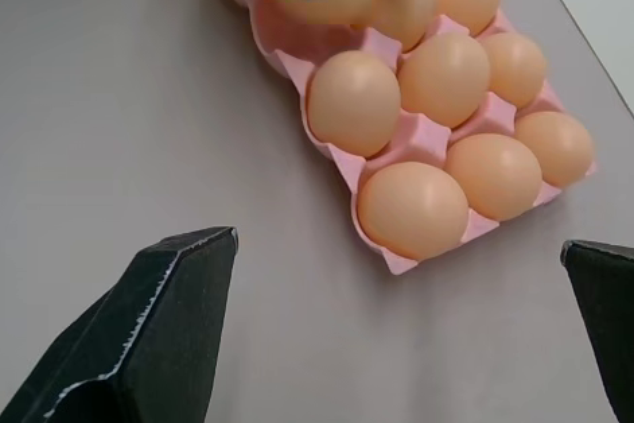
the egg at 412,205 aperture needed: 4.2 centimeters
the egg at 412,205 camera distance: 19.7 centimeters
